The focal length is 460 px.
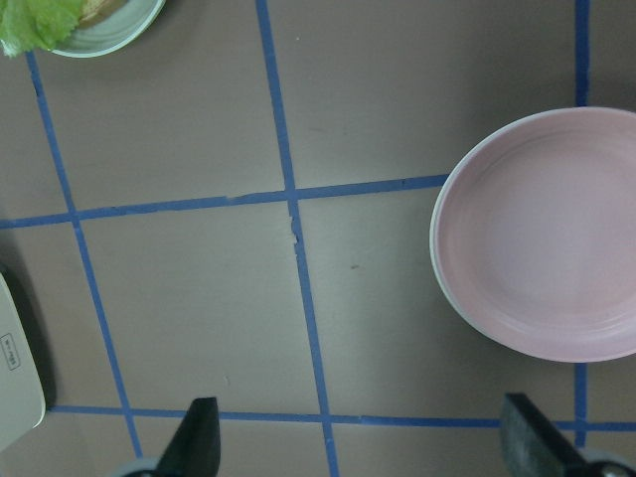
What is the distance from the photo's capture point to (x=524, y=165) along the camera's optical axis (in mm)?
364

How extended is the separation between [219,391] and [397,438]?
195 millimetres

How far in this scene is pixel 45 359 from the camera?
0.548 meters

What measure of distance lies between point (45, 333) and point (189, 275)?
0.699 feet

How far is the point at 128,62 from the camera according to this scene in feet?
1.386

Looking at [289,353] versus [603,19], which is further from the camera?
[289,353]

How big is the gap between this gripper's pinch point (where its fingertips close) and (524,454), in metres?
0.055

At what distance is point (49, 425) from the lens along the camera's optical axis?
22.80 inches

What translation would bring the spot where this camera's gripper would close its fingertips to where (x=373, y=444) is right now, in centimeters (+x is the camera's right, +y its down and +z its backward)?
(4.2, 15.4, -31.7)

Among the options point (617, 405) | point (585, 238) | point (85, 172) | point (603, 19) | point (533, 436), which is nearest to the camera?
point (533, 436)

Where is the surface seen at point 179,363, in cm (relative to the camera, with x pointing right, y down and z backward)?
(-15.4, 13.4, -50.3)

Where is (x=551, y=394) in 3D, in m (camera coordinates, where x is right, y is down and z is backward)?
(0.210, 0.140, -0.420)

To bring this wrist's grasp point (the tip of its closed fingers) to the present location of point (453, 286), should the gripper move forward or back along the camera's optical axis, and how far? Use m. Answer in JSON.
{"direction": "forward", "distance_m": 0.226}

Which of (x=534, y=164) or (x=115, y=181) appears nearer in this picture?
(x=534, y=164)

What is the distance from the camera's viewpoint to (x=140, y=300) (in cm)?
49.0

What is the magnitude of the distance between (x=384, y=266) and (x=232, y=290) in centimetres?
15.4

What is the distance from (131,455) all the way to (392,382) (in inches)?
13.48

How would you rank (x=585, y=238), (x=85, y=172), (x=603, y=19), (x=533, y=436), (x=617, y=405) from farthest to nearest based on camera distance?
(x=85, y=172), (x=617, y=405), (x=585, y=238), (x=603, y=19), (x=533, y=436)

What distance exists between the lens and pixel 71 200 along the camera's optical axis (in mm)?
477

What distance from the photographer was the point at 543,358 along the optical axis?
37.9 centimetres

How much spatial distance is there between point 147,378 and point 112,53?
341mm

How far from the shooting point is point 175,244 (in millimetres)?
462

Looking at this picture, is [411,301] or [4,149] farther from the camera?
[4,149]

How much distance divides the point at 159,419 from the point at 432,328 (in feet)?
1.094

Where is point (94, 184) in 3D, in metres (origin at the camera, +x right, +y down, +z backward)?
(-0.228, -0.057, -0.465)

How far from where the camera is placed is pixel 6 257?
0.518 metres

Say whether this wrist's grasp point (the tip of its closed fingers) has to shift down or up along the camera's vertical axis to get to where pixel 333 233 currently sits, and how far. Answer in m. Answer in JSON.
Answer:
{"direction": "up", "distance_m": 0.064}
